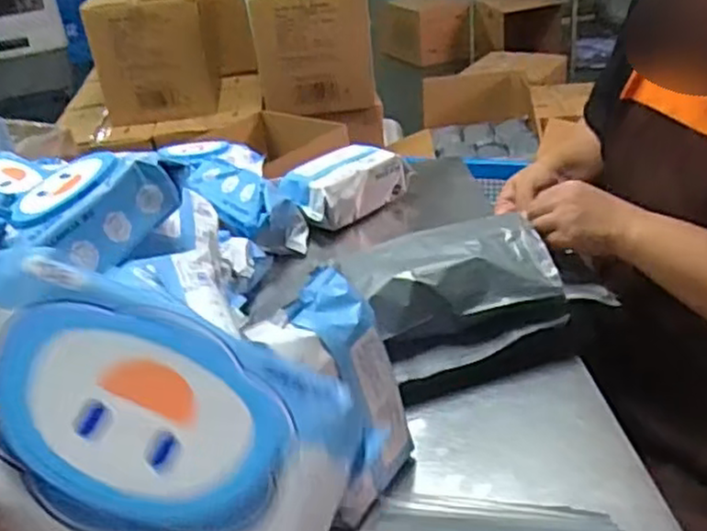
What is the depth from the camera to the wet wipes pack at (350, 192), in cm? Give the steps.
Edge pixels: (299, 207), (401, 157)
Real size across the line of sight ≈ 16.4 cm
Size in pixels = sqrt((401 - 299)^2 + (207 - 157)^2) = 114 px
Focal length ≈ 710 px
Distance from the camera = focal length * real size / size in pixels = 710 * 16.4 / 114 = 102.1 cm
